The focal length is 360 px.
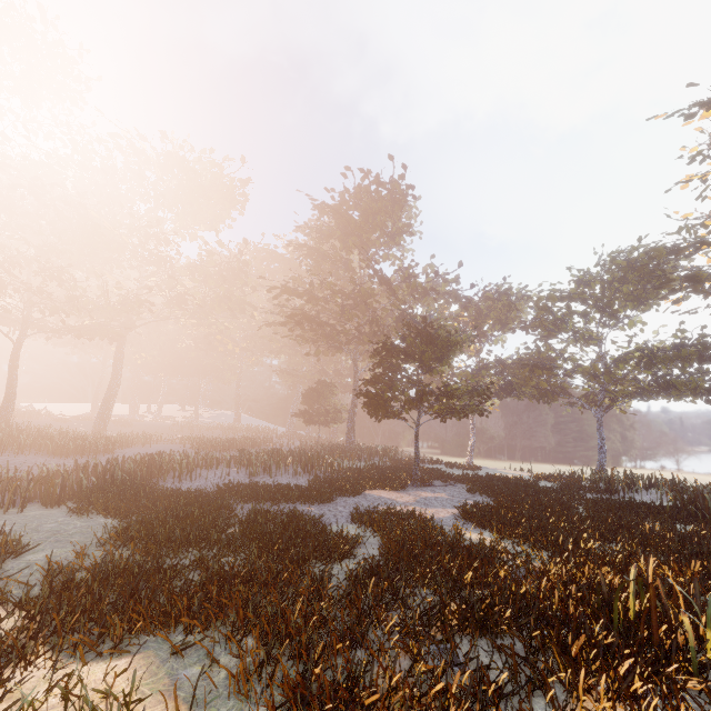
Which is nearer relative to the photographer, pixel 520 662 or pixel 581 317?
pixel 520 662

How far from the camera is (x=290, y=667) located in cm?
411

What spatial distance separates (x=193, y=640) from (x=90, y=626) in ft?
5.80

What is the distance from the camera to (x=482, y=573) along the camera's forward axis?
24.0 ft

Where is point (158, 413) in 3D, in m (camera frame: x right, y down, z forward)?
(-37.37, 11.05, 67.38)

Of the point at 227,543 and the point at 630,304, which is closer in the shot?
the point at 227,543

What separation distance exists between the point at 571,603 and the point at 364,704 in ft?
13.9

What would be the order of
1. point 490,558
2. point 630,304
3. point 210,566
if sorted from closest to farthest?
point 210,566, point 490,558, point 630,304

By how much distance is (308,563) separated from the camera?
23.3 feet

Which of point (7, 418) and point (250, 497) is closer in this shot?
point (250, 497)

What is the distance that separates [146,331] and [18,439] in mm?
34444

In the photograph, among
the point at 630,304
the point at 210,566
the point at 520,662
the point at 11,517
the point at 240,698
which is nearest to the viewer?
the point at 240,698

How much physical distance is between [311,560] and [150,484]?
1161cm

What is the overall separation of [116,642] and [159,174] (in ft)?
158

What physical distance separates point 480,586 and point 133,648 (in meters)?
5.75

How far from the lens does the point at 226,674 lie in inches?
170

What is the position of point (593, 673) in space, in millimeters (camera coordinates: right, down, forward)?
(3098, 4137, 4621)

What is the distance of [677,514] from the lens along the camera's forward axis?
12867 mm

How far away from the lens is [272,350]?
57.4 m

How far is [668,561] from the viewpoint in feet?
26.7

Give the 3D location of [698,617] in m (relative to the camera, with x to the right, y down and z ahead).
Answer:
(5.13, 3.91, 5.32)

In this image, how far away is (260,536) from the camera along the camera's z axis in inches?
343

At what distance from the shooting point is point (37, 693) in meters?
3.62
